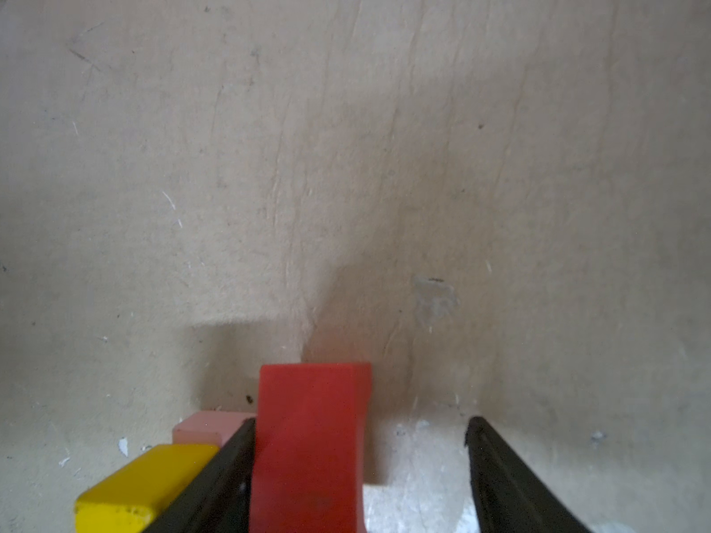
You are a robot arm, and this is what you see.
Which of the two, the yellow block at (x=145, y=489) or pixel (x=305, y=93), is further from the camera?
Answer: pixel (x=305, y=93)
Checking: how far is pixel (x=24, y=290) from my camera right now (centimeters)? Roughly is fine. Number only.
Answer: 16
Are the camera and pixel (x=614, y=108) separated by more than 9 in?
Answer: No.
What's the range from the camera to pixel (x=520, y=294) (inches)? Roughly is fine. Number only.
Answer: 4
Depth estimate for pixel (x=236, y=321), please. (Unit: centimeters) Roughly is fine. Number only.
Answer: 13
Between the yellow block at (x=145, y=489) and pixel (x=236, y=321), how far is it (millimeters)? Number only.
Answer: 55
